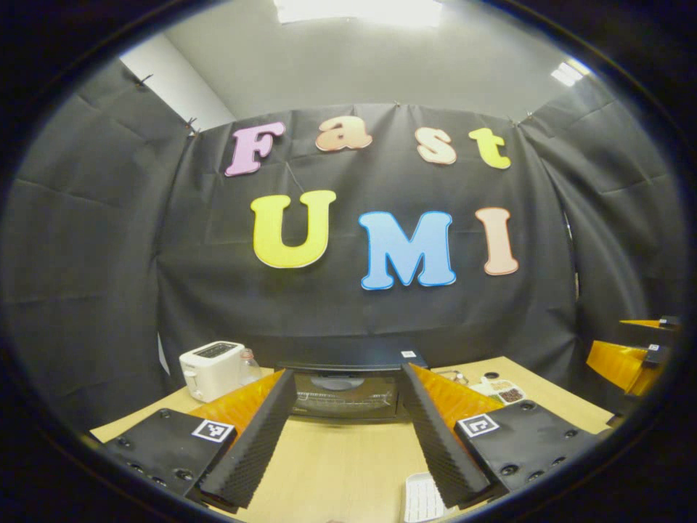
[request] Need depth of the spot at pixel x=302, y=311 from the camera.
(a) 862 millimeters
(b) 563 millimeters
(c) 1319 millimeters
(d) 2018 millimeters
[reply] (a) 862 millimeters
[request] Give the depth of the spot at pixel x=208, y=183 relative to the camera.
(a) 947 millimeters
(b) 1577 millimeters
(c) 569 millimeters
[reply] (a) 947 millimeters
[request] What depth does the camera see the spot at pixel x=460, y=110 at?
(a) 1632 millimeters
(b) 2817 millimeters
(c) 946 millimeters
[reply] (c) 946 millimeters
